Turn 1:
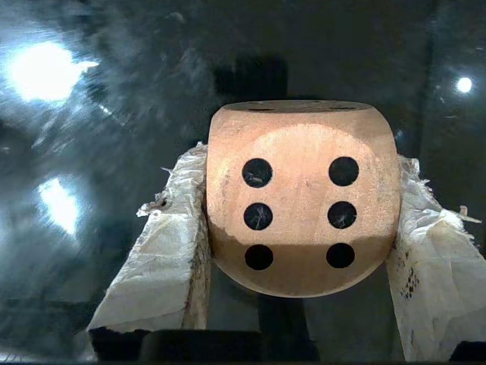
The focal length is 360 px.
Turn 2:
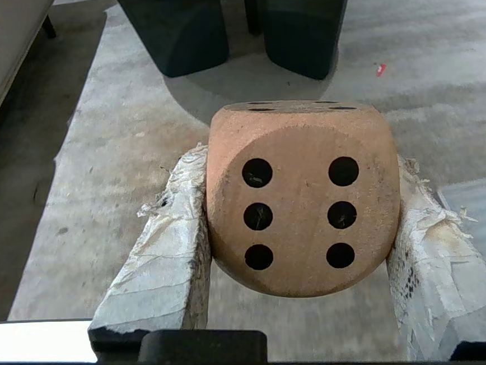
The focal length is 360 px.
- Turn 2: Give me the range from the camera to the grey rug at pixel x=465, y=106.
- 97.3 centimetres
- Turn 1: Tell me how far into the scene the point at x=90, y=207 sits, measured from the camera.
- 17.3 centimetres
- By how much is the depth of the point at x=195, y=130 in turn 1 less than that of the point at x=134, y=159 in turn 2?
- 86.8 centimetres
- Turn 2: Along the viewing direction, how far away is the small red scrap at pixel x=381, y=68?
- 112.0 centimetres
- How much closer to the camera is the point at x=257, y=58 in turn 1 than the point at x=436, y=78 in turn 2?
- 90.7 centimetres
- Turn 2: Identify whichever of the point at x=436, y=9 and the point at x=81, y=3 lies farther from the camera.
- the point at x=81, y=3
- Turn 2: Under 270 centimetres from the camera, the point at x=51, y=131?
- yes
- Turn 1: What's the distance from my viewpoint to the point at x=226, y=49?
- 15.2 centimetres
